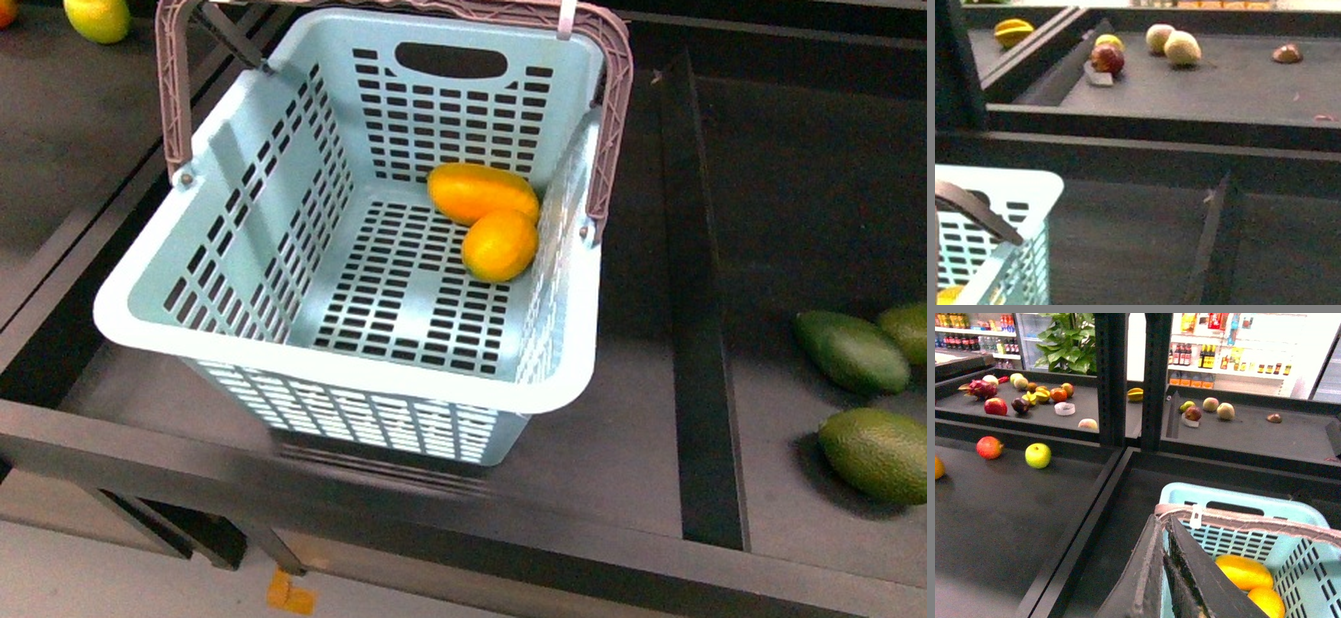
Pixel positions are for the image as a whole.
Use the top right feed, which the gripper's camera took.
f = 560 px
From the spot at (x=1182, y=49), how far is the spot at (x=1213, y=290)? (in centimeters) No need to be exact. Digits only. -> 79
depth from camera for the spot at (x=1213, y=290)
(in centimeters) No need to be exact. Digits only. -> 66
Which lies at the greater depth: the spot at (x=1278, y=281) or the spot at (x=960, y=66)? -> spot at (x=960, y=66)
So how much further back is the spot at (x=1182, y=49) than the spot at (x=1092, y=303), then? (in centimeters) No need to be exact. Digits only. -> 64
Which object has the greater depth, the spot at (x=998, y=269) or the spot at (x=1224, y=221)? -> spot at (x=1224, y=221)
